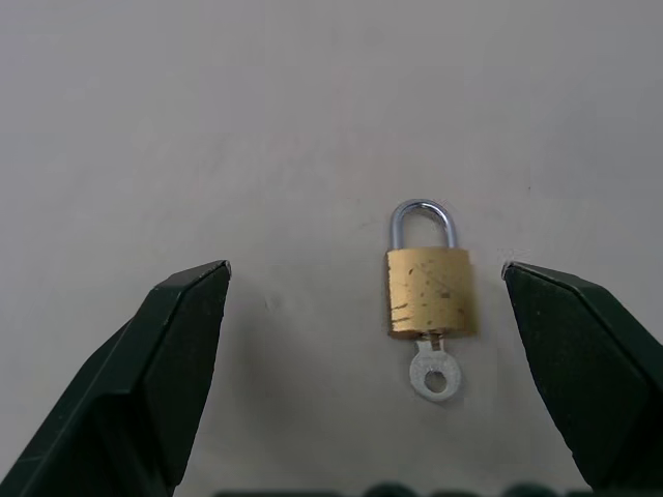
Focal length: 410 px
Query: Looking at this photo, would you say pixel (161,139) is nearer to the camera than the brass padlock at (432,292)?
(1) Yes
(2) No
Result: 2
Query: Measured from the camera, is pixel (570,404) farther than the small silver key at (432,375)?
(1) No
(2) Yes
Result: 1
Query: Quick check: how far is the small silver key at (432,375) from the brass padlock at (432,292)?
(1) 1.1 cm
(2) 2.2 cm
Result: 2
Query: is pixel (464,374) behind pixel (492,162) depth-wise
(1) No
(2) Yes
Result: 1
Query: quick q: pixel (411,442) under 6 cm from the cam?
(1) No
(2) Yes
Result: 1
